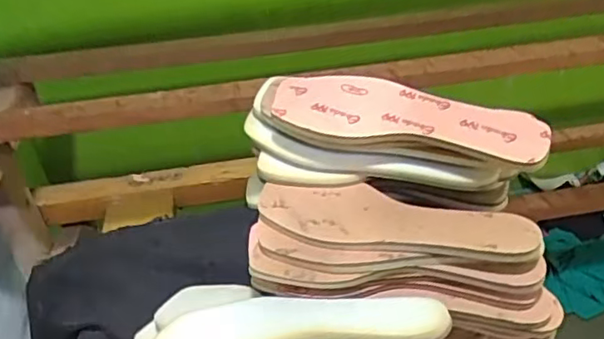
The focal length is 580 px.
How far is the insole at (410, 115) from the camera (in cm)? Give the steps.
Endpoints: (272, 98), (551, 135)
True size ~ 25.5 cm
Apparent size = sqrt((551 - 272)**2 + (135 - 98)**2) = 281 px
Distance from the camera = focal length * true size / apparent size = 580 * 25.5 / 281 = 52.6 cm
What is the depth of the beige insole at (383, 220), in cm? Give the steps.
Endpoints: (258, 209), (538, 227)
True size ~ 24.8 cm
Apparent size = sqrt((538 - 258)**2 + (227 - 209)**2) = 281 px
Distance from the camera = focal length * true size / apparent size = 580 * 24.8 / 281 = 51.2 cm
